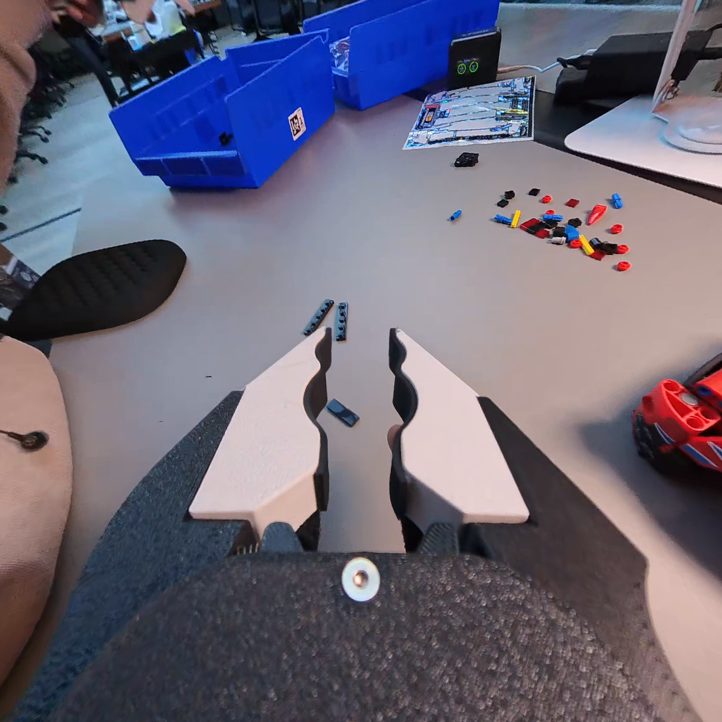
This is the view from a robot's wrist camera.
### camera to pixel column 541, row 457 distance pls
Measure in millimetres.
75 mm

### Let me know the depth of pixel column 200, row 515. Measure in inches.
2.5 in

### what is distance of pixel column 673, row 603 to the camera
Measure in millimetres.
130 mm

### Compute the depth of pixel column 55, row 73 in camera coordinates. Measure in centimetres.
478.7 cm

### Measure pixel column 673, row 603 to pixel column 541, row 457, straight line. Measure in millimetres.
130 mm

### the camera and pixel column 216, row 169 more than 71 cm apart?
no

